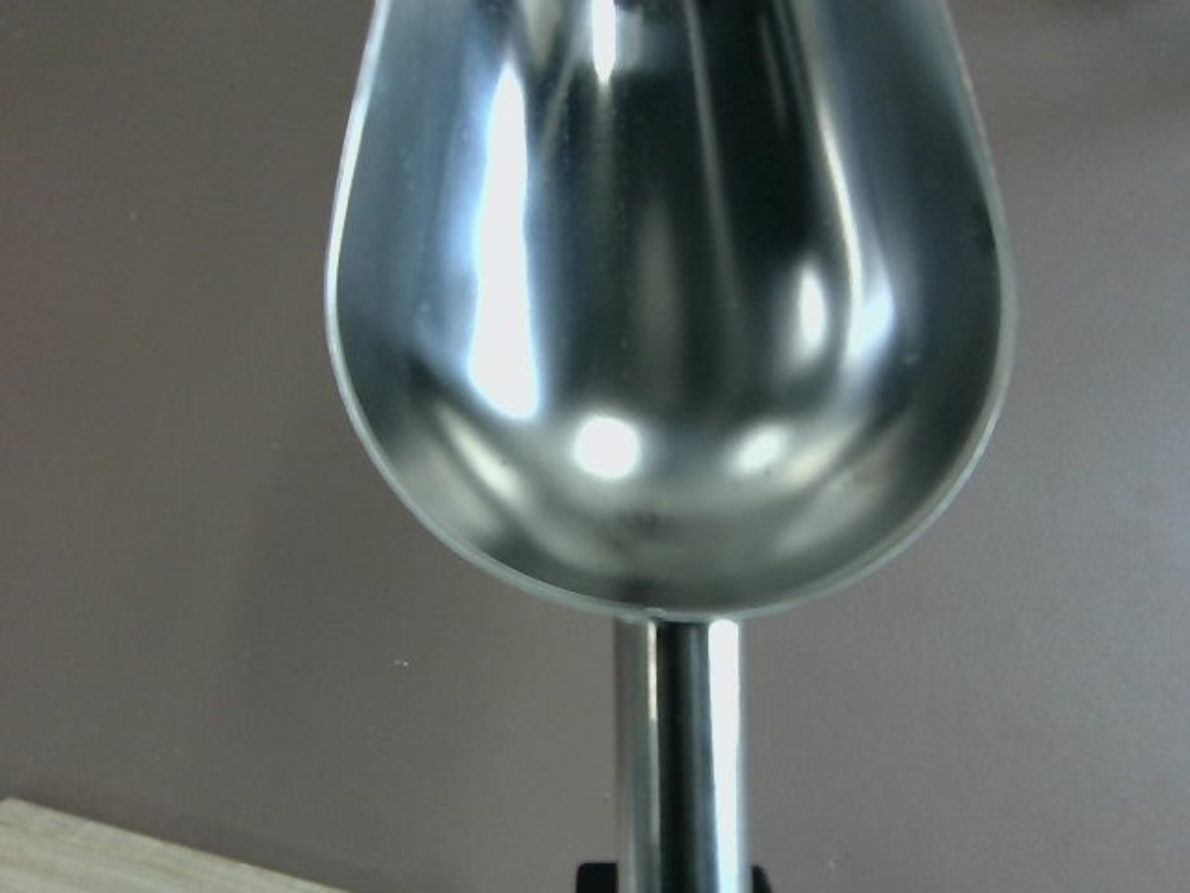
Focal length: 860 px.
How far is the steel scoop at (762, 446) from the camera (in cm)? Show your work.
Real size ≈ 10.7 cm
Endpoints: (367, 446), (980, 446)
Size in the image = 980 - 367 = 613 px
Distance from the camera = focal length · real size / size in the image = 860 · 10.7 / 613 = 15.0 cm
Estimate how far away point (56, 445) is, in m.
0.328
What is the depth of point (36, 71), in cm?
32.5
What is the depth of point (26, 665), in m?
0.330
